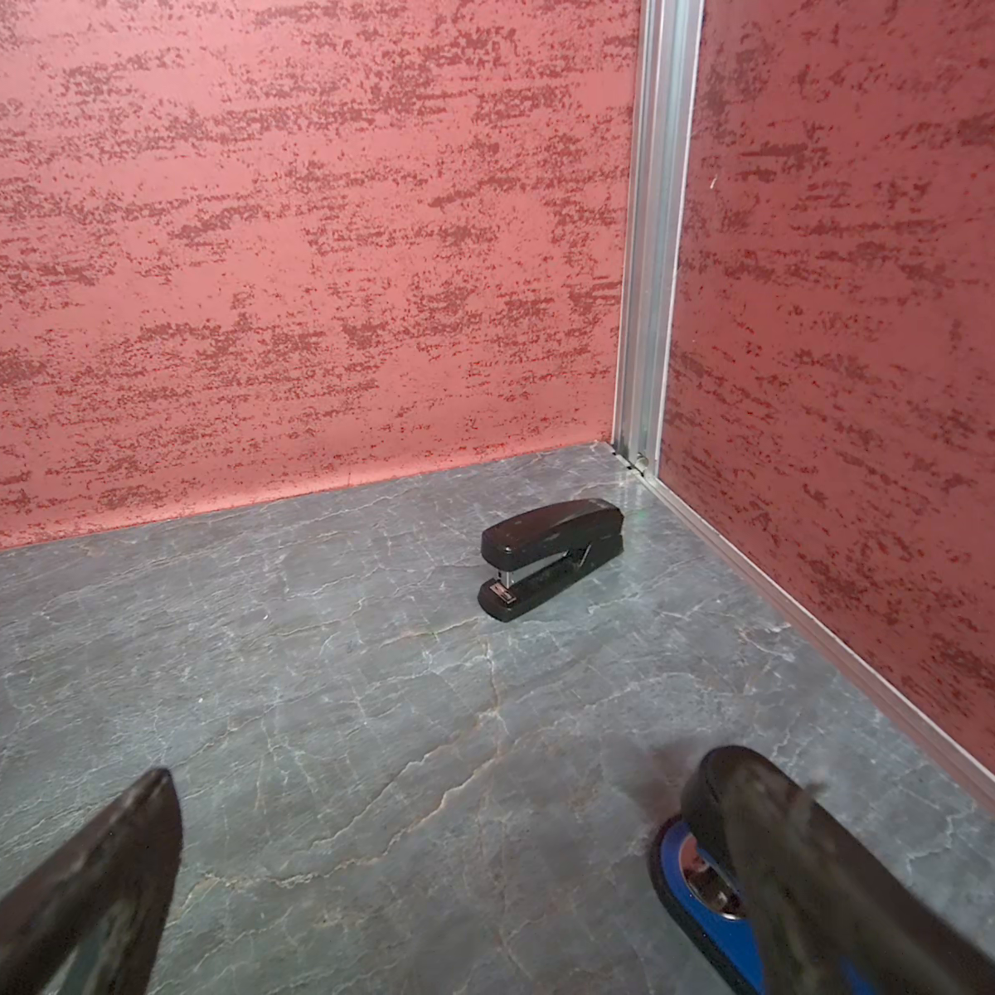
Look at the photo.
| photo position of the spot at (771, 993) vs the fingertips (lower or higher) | lower |
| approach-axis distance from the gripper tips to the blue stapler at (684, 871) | 6.0 cm |
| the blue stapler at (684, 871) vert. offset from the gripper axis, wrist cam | down by 11.6 cm |
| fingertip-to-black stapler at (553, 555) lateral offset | right by 6.4 cm |
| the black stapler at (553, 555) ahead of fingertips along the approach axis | 22.5 cm |
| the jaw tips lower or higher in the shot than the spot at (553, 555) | lower |
